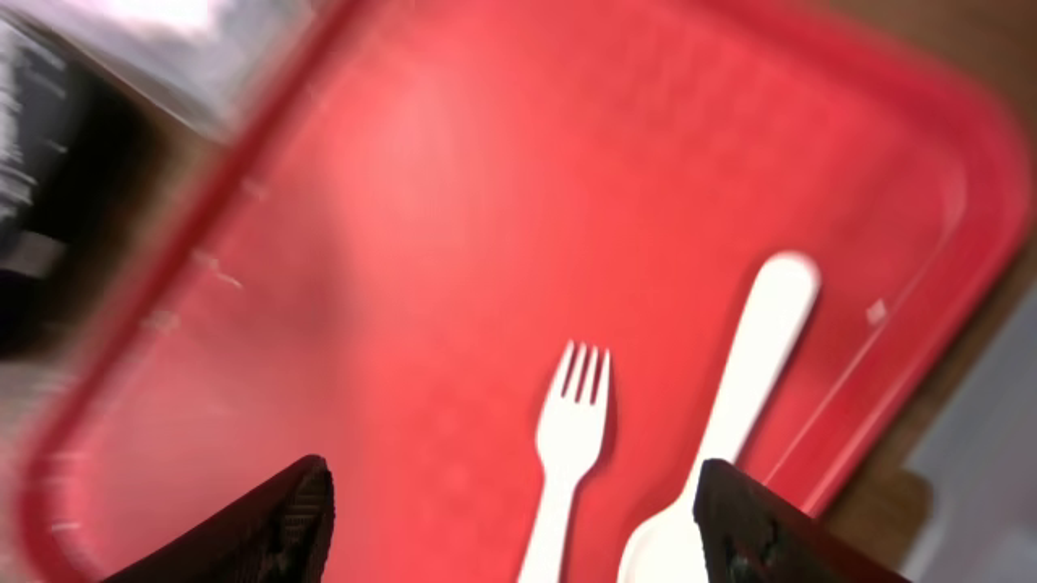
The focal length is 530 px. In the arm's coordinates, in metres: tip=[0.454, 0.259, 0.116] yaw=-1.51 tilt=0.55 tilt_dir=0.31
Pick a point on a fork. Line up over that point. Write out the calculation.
Fork: at (571, 429)
Going straight down, the gripper lands at: (558, 407)
Error right in the image ≈ 0.006 m
Error up in the image ≈ -0.008 m
Image right, in the arm's axes = (cos(yaw), sin(yaw)) = (cos(-1.51), sin(-1.51)) = (0.061, -0.998)
Image up, in the arm's axes = (-sin(yaw), cos(yaw)) = (0.998, 0.061)
Move = error right * image right + error up * image up = 0.006 * (0.061, -0.998) + (-0.008) * (0.998, 0.061) = (-0.008, -0.006) m
New position = tip + move = (0.454, 0.259) + (-0.008, -0.006) = (0.446, 0.253) m
Distance to move = sqrt((-0.008)^2 + (-0.006)^2) = 0.010 m
Lined up already (within 0.02 m)? 0.010 < 0.02, so yes
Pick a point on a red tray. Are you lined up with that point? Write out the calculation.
Red tray: at (524, 175)
Going straight down, the gripper lands at: (558, 407)
Error right in the image ≈ -0.015 m
Error up in the image ≈ 0.099 m
Image right, in the arm's axes = (cos(yaw), sin(yaw)) = (cos(-1.51), sin(-1.51)) = (0.061, -0.998)
Image up, in the arm's axes = (-sin(yaw), cos(yaw)) = (0.998, 0.061)
Move = error right * image right + error up * image up = -0.015 * (0.061, -0.998) + 0.099 * (0.998, 0.061) = (0.098, 0.021) m
New position = tip + move = (0.454, 0.259) + (0.098, 0.021) = (0.552, 0.280) m
Distance to move = sqrt(0.098^2 + 0.021^2) = 0.100 m
Lined up (within 0.02 m)? 0.100 >= 0.02, so no
